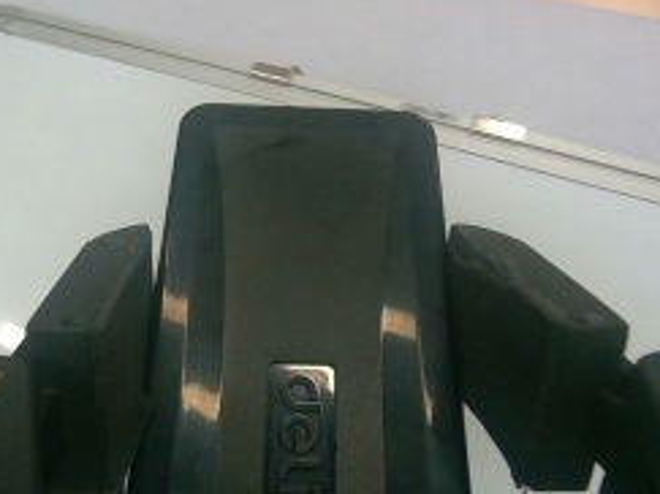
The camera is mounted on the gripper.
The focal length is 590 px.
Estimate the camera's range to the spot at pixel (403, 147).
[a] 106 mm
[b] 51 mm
[a]
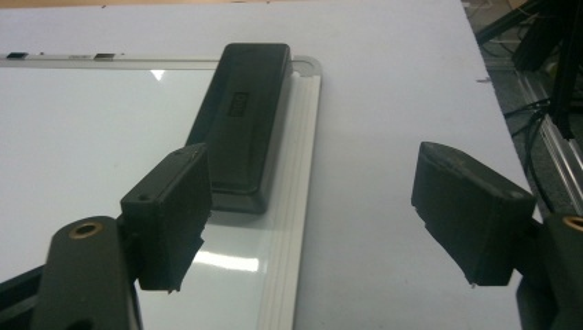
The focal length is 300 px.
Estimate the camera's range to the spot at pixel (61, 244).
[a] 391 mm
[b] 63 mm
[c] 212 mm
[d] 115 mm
[b]
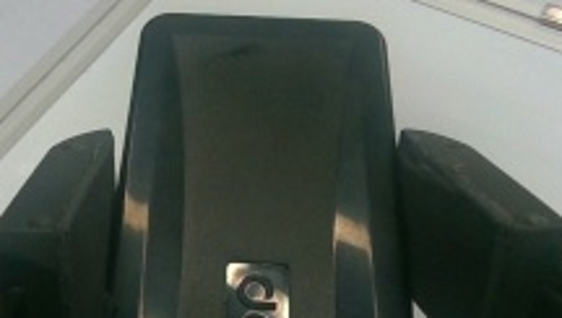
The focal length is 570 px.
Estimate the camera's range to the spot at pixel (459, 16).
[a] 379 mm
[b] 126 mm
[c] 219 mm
[c]
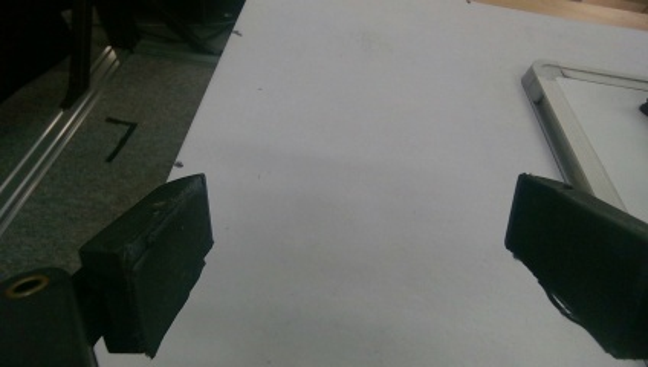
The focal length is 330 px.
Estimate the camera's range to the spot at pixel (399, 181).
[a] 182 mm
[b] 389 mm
[a]
